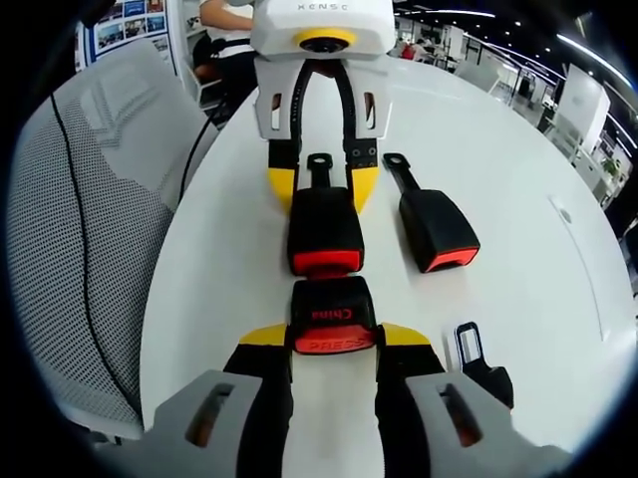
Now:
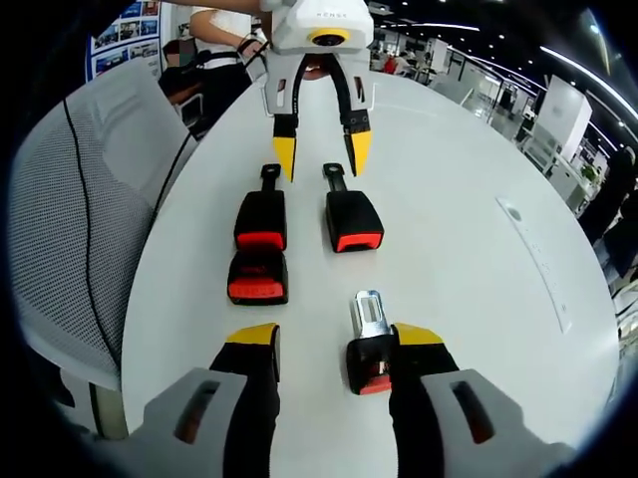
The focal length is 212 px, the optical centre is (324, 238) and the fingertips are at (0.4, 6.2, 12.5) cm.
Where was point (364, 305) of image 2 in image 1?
[462, 342]
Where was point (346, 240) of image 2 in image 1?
[439, 259]
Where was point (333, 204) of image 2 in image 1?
[416, 210]
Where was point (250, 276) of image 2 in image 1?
[329, 325]
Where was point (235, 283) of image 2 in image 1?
[307, 336]
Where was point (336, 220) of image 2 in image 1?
[426, 233]
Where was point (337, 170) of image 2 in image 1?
[400, 162]
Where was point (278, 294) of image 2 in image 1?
[367, 344]
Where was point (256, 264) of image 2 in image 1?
[334, 304]
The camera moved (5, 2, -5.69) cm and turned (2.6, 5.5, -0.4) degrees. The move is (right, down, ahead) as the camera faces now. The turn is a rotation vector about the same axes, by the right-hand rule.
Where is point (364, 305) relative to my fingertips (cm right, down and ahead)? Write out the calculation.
Match in image 1: (462, 342)
Lens distortion: too large to triangulate
Depth ≈ 18.3 cm
Right of the camera ≈ 3.6 cm
Down from the camera ≈ 6.1 cm
From the fingertips = (right, down, depth) - fingertips = (3.6, 6.1, 18.3) - (0.4, 6.2, 12.5) = (3.2, -0.1, 5.8) cm
Between the fingers? no
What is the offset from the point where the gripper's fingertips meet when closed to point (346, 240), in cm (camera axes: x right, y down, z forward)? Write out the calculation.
Match in image 1: (439, 259)
Lens distortion: too large to triangulate
Depth ≈ 20.1 cm
Right of the camera = (x - centre x) · depth / focal length = (346 - 324) · 20.1 / 212 = 2.1 cm
Down from the camera = (y - centre y) · depth / focal length = (240 - 238) · 20.1 / 212 = 0.2 cm
From the fingertips = (right, down, depth) - fingertips = (2.1, 0.2, 20.1) - (0.4, 6.2, 12.5) = (1.7, -6.0, 7.6) cm
Between the fingers? no
